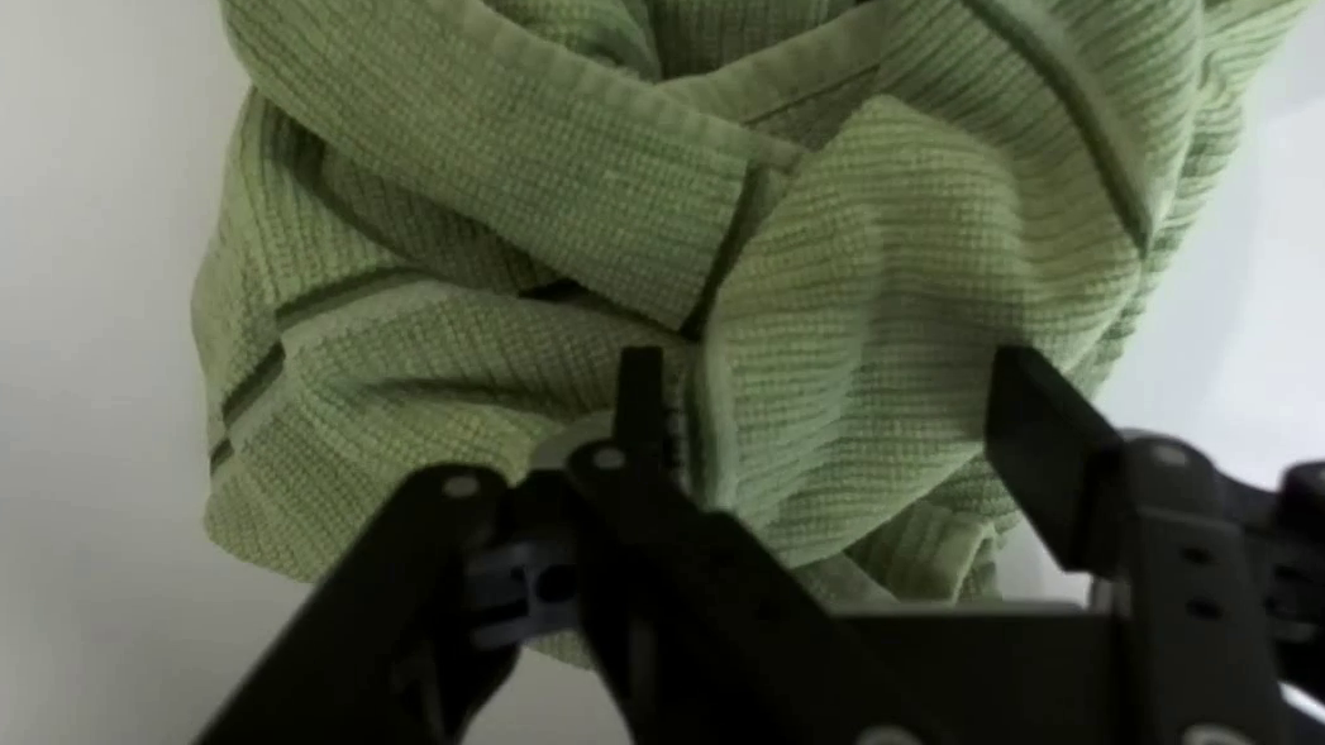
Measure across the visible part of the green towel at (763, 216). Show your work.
Real size ≈ 19.2 cm
Endpoints: (220, 216), (1195, 216)
Size in pixels = 1195 − 220 = 975 px
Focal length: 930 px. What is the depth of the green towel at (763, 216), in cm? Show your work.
Depth = focal length × real size / size in pixels = 930 × 19.2 / 975 = 18.3 cm
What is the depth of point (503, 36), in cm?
14.9
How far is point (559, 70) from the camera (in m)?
0.152
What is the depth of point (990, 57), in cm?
16.5
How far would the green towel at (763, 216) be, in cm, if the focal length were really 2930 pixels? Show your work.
Depth = focal length × real size / size in pixels = 2930 × 19.2 / 975 = 57.7 cm
